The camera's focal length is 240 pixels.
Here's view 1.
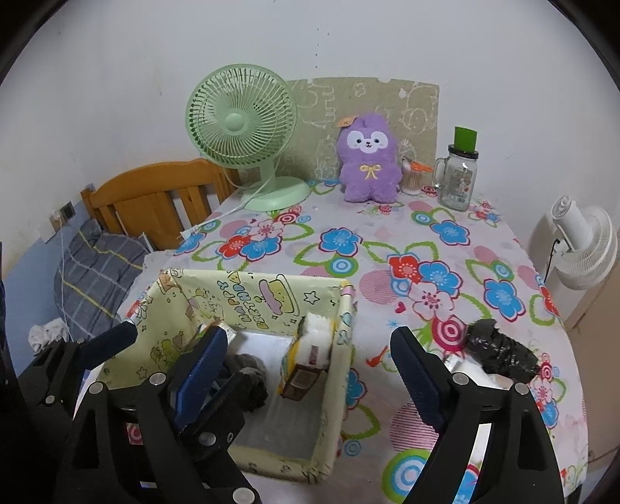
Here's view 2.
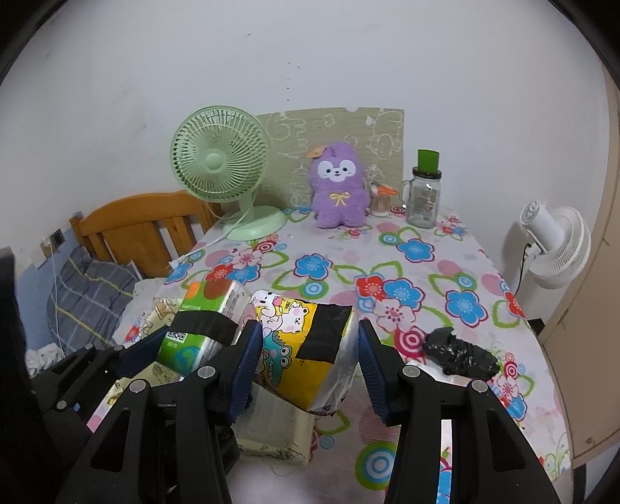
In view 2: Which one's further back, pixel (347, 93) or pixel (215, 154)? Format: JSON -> {"estimate": "pixel (347, 93)"}
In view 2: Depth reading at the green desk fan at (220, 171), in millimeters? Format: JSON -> {"estimate_mm": 425}
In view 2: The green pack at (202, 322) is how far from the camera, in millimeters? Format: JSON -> {"estimate_mm": 138}
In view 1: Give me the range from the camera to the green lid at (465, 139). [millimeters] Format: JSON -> {"estimate_mm": 362}
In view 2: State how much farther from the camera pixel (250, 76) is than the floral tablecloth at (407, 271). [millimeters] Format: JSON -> {"estimate_mm": 65}
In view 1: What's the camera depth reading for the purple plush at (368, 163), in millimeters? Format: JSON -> {"estimate_mm": 462}
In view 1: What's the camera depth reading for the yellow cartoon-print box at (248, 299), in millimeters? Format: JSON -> {"estimate_mm": 224}
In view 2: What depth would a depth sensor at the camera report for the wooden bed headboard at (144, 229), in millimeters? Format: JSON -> {"estimate_mm": 763}
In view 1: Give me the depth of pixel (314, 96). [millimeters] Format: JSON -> {"estimate_mm": 487}
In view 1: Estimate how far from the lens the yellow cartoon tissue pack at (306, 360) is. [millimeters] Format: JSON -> {"estimate_mm": 147}
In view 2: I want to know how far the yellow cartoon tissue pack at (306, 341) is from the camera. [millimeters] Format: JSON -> {"estimate_mm": 105}
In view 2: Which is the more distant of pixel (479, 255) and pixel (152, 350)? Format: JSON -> {"estimate": "pixel (479, 255)"}
